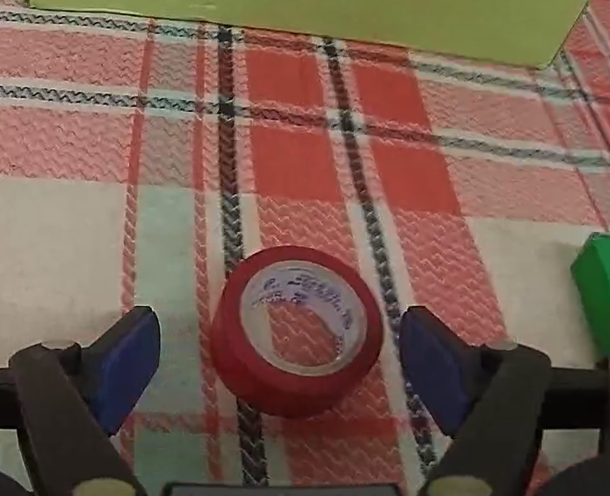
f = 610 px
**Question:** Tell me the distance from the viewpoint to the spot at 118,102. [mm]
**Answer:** 215 millimetres

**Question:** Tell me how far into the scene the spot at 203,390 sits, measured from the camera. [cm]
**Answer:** 16.2 centimetres

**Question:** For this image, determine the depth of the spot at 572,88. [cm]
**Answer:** 31.1 centimetres

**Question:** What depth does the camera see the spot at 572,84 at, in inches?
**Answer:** 12.3 inches

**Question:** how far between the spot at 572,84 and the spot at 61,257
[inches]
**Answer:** 11.1 inches

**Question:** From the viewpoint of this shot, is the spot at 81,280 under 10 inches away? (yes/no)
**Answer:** yes

